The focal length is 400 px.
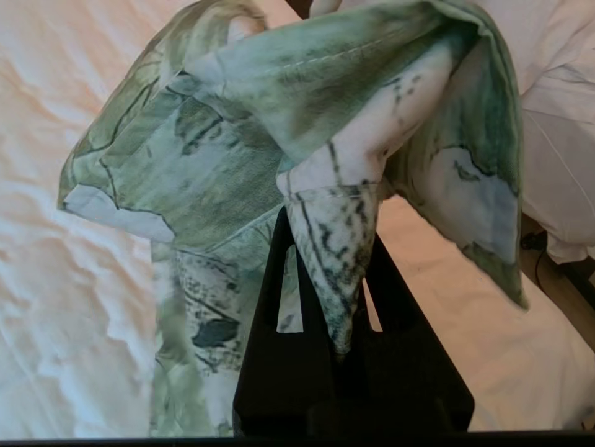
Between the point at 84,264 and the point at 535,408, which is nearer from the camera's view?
the point at 84,264

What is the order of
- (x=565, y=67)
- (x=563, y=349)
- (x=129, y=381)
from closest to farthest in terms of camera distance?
1. (x=129, y=381)
2. (x=563, y=349)
3. (x=565, y=67)

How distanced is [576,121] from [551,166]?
0.369ft

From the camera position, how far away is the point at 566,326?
21.18 inches

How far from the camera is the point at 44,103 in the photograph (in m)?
0.48

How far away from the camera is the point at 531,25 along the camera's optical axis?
0.82 m

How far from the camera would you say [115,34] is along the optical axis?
1.852 feet

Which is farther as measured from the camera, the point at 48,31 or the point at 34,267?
the point at 48,31

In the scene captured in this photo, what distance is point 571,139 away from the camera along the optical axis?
87.7 cm

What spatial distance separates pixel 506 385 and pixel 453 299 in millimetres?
112

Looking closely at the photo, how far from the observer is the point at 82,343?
0.37 metres

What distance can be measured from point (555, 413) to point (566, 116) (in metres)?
0.65

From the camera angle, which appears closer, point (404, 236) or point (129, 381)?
point (129, 381)

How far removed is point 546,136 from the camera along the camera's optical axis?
0.90 meters

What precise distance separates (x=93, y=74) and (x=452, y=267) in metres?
0.54

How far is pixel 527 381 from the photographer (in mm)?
476

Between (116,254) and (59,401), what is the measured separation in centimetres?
14.9

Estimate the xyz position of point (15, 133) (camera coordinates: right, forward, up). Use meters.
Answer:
(-0.333, 0.452, 0.106)

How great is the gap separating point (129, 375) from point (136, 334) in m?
0.04

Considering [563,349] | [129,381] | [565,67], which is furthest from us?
[565,67]

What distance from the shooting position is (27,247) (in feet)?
1.30

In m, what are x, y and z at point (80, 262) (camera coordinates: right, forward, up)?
(-0.228, 0.405, -0.040)

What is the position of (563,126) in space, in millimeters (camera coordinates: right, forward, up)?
(573, 872, 209)
